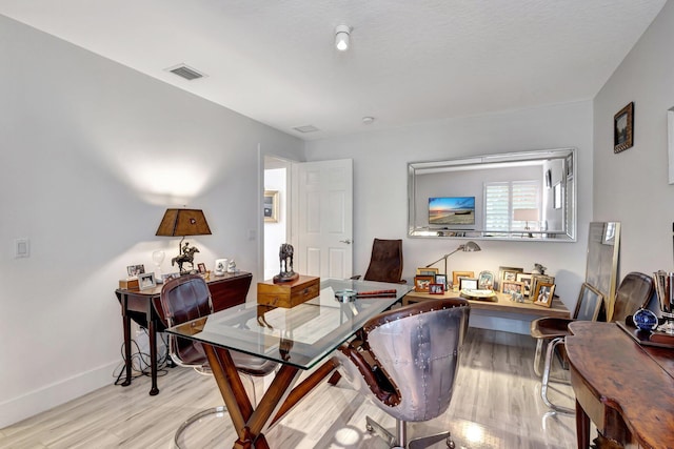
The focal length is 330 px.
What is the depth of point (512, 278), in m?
3.471
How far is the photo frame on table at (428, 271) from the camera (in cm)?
364.8
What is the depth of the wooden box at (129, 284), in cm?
249.8
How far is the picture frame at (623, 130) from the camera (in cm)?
246.0
